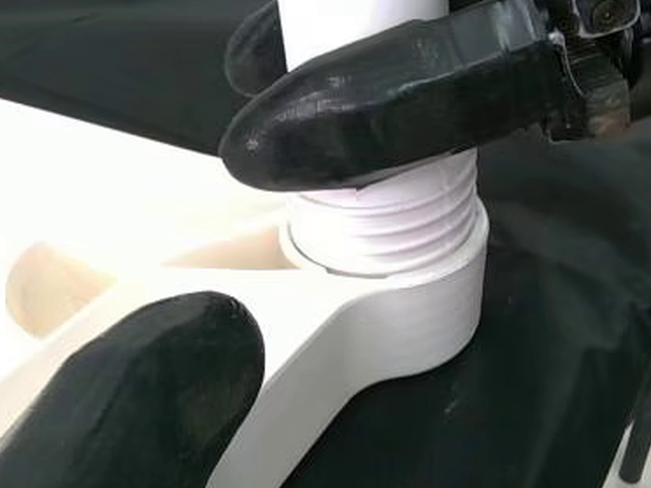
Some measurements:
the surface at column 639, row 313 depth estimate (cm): 21.0
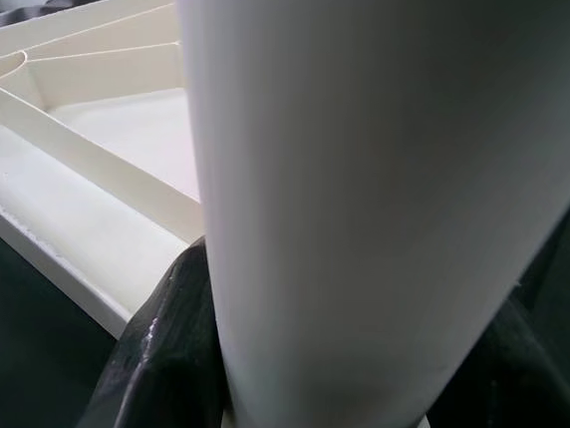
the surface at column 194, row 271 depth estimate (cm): 6.7
